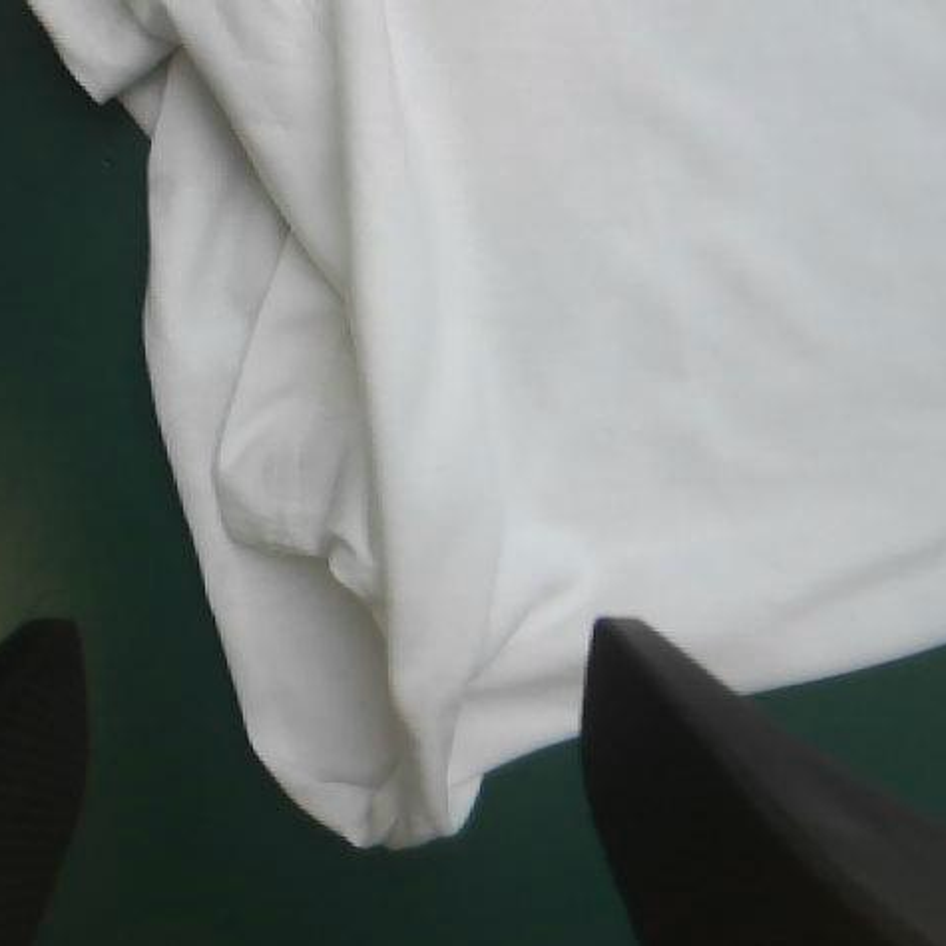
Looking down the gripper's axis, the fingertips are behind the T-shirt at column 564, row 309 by 15.7cm.
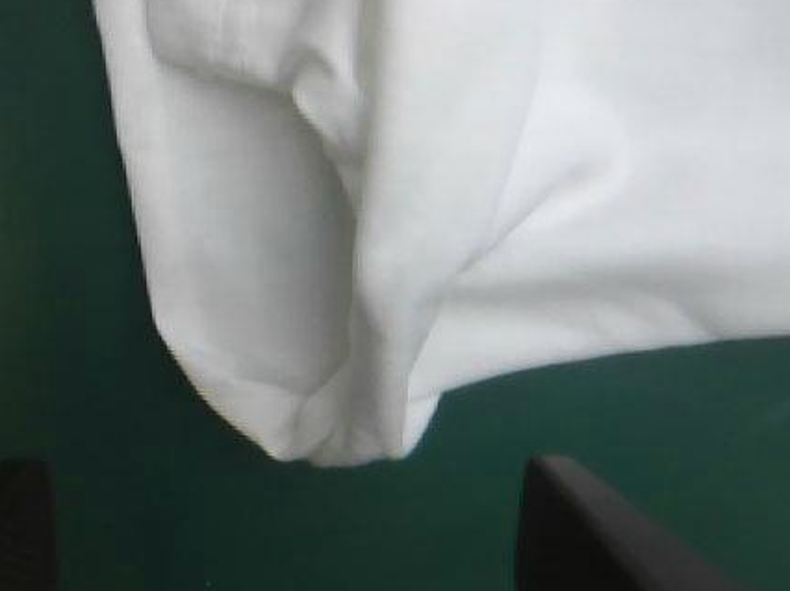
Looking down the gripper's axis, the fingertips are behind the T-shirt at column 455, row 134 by 5.7cm.
